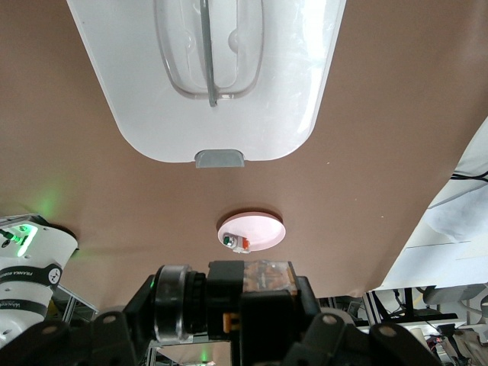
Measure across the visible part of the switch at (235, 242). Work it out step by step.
True size ~ 8.0 cm
Edges: (223, 240), (249, 246)
Apparent size = sqrt((249 - 223)**2 + (246 - 240)**2) = 27 px
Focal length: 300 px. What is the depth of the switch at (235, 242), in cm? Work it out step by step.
Depth = focal length * true size / apparent size = 300 * 8.0 / 27 = 88.9 cm
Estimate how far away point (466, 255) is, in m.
1.055
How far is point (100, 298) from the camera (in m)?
1.167
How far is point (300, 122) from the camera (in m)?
0.359
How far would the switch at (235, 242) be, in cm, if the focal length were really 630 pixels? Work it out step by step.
Depth = focal length * true size / apparent size = 630 * 8.0 / 27 = 186.7 cm
